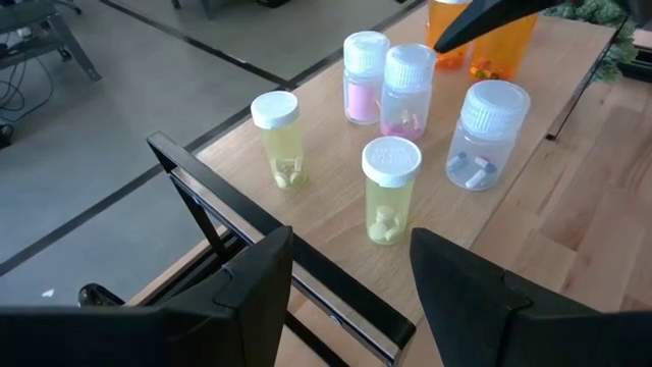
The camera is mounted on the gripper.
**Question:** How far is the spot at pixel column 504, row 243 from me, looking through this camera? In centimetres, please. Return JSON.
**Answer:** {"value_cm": 34.3}

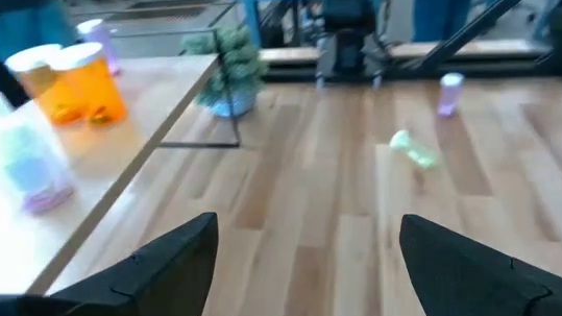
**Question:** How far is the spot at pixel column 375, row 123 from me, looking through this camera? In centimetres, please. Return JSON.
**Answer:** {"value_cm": 53.3}

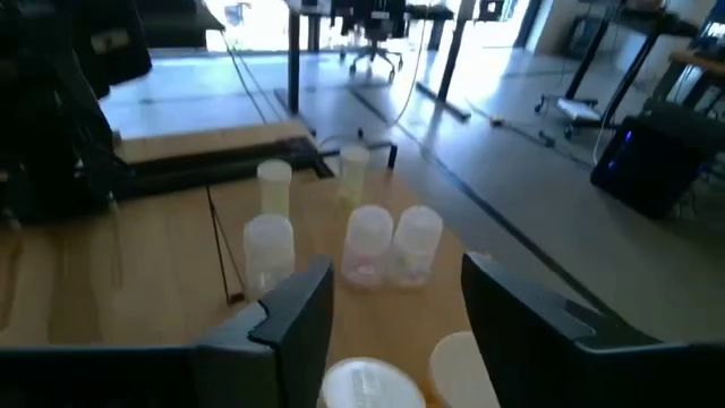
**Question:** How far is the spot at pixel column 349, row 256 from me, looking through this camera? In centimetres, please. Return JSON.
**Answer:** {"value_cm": 27.8}

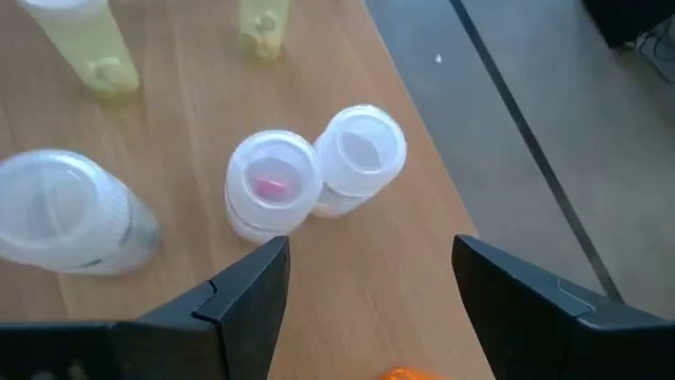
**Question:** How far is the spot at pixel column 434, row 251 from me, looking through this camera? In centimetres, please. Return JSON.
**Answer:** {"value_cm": 19.6}

